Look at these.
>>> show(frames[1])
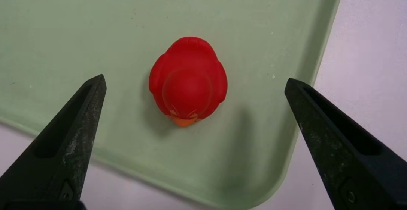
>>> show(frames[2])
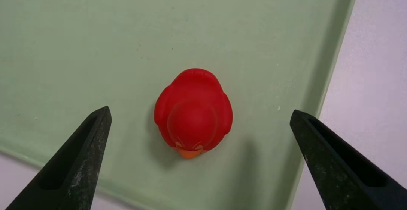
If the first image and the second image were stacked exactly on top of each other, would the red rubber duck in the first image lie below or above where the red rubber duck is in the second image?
above
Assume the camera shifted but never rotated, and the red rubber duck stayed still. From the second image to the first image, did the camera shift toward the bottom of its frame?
yes
